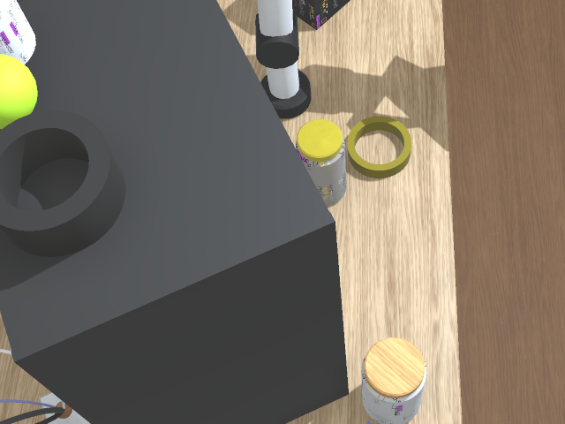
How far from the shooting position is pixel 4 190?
68.4 cm

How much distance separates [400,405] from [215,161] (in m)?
0.45

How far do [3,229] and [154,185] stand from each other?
0.412 feet

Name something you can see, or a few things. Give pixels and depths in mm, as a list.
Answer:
- jar (324,157): 1143 mm

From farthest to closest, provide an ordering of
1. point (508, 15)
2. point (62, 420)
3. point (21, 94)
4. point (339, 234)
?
point (508, 15)
point (339, 234)
point (62, 420)
point (21, 94)

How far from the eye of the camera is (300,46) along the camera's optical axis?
1410mm

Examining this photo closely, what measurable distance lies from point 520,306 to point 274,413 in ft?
3.20

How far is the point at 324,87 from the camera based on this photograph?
136.8 cm

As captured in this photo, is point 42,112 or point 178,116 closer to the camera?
point 42,112

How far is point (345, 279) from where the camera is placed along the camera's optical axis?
3.971ft

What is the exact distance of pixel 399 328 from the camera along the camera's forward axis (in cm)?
117.0

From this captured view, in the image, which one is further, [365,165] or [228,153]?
[365,165]

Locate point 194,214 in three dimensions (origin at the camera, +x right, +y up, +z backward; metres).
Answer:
(-0.072, -0.002, -0.689)

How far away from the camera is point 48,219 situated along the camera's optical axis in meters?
0.64

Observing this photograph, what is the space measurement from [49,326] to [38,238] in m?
0.07

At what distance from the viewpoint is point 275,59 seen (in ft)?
3.99

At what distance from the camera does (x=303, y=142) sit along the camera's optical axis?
3.785 ft

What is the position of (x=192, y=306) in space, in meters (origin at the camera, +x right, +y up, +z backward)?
(-0.074, -0.078, -0.694)
